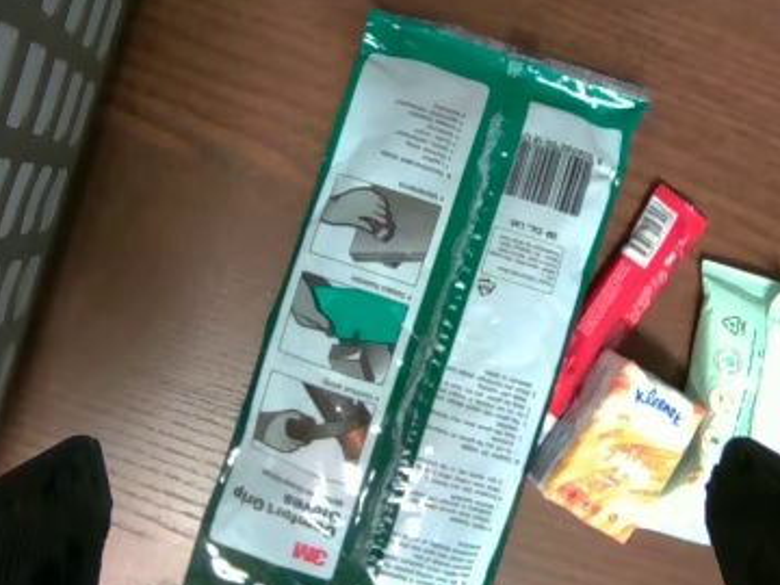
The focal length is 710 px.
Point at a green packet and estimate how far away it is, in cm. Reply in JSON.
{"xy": [360, 514], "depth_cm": 31.9}
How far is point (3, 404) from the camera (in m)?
0.326
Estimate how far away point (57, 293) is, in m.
0.328
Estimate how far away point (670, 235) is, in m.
0.342
